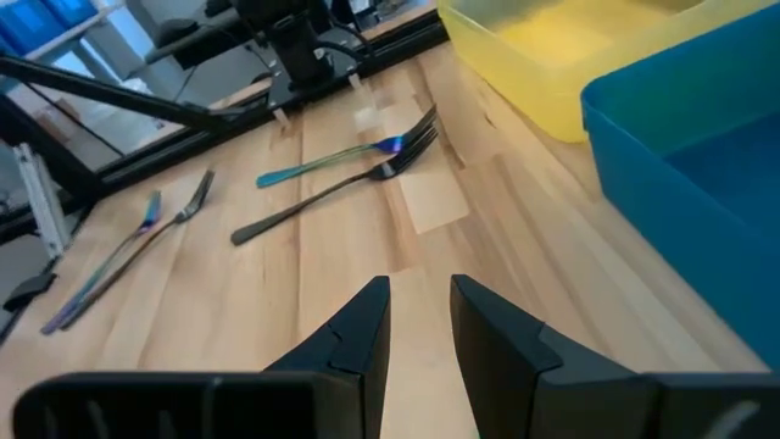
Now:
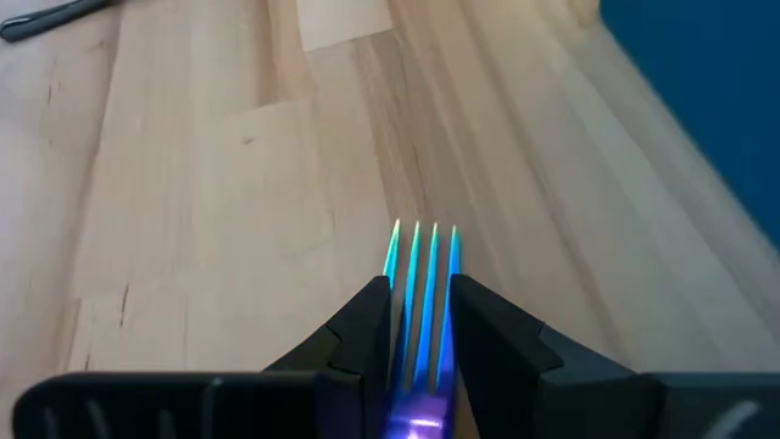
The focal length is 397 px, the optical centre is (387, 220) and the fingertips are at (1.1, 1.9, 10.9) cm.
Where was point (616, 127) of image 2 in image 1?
[621, 263]
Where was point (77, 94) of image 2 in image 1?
[280, 272]
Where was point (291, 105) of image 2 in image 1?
[413, 269]
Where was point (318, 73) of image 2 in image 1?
[427, 248]
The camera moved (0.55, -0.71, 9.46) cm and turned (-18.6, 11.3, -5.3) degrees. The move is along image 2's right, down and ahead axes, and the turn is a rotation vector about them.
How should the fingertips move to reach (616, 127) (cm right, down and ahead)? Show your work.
Same point in image 1: (621, 263)
Lens distortion: small
Corrected for the turn = (621, 263) rotated by (18.6, -11.3, 5.3) degrees = (528, 151)
Disparity in x = 528 - 616 = -88 px
Pixels from centre = 528 - 387 = 141 px
Depth = (focal length × move right - pixels from centre × move ahead) / disparity = (397 × 0.55 - 141 × 9.46) / (-88) = (218.35 - 1333.86) / (-88) = -1115.51 / (-88) = 12.7 cm
Right of the camera = (x - centre x) × depth / focal length = (616 - 387) × 12.7 / 397 = 7.3 cm
Down from the camera = (y - centre y) × depth / focal length = (127 - 220) × 12.7 / 397 = -3.0 cm
Offset = (right, down, depth) - fingertips = (7.3, -3.0, 12.7) - (1.1, 1.9, 10.9) = (6.2, -4.9, 1.8) cm
Between the fingers? no
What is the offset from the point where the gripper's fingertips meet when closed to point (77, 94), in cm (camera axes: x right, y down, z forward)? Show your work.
Same point in image 1: (280, 272)
Lens distortion: small
Corrected for the turn = (280, 272) rotated by (18.6, -11.3, 5.3) degrees = (189, 125)
Disparity in x = 189 - 77 = 112 px
Pixels from centre = 189 - 387 = -198 px
Depth = (focal length × move right - pixels from centre × move ahead) / disparity = (397 × 0.55 - (-198) × 9.46) / 112 = (218.35 - (-1873.08)) / 112 = 2091.43 / 112 = 18.7 cm
Right of the camera ≈ -14.8 cm
Down from the camera ≈ -6.0 cm
Offset = (right, down, depth) - fingertips = (-14.8, -6.0, 18.7) - (1.1, 1.9, 10.9) = (-15.9, -7.9, 7.8) cm
Between the fingers? no
